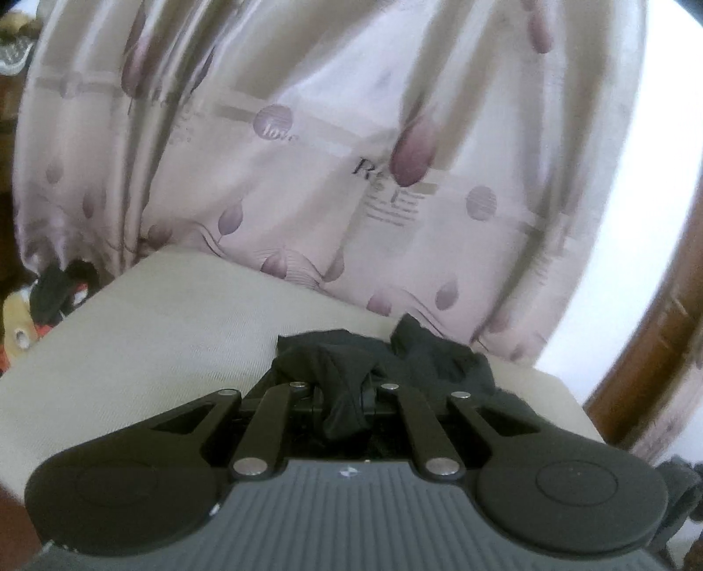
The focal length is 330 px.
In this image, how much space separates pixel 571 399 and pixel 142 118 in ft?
4.213

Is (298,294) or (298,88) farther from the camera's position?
(298,294)

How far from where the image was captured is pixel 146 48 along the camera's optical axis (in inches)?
16.27

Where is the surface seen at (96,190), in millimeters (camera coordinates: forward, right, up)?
(609, -620, 261)

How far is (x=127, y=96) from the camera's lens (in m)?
0.452

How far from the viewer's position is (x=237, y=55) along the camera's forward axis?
1.490 feet

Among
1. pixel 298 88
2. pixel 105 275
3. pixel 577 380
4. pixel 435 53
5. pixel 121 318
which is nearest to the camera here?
pixel 121 318

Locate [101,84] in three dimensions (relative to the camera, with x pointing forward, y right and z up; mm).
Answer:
(466, -553, 478)

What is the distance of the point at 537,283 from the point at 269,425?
0.756 meters

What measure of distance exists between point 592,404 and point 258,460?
135.9 cm

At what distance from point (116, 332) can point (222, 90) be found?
1.487ft

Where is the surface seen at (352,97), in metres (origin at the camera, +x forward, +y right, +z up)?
(0.555, 0.014, 0.385)

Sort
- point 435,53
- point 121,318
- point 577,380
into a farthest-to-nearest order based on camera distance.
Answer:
point 577,380, point 435,53, point 121,318

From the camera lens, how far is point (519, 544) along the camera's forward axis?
35mm

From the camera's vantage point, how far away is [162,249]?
628 mm

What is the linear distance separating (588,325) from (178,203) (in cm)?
113.0

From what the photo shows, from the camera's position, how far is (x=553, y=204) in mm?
608

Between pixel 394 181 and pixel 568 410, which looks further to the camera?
pixel 568 410

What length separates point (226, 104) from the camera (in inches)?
20.12

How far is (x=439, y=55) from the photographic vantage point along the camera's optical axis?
45.7 centimetres

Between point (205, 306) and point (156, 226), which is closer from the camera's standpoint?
point (205, 306)

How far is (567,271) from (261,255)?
0.738 m

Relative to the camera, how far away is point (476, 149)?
1.860ft
